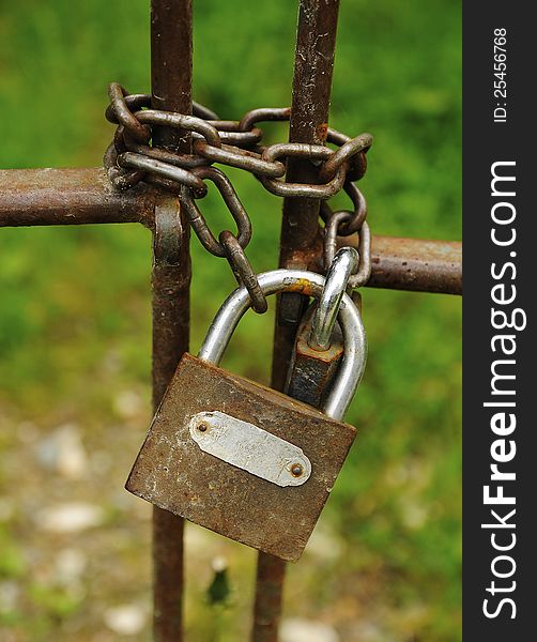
Q1. How big is the brass padlock at (250, 437) along its longest side? (in meters) No need to be exact. Leave out the unit.
A1. 0.10

Q2. Determine the physical width of the brass padlock at (250, 437). (in meters) No need to be exact. Leave out the unit.
A2. 0.07

Q3. is the padlock shackle at (307, 289) thinner than 0.04 m across
A3. No

Q4. What's the as-the-crow-flies distance from the metal chain at (239, 155) to the brass padlock at (250, 437)? (in meters) No need to be exact. Leave out the unit.
A4. 0.10

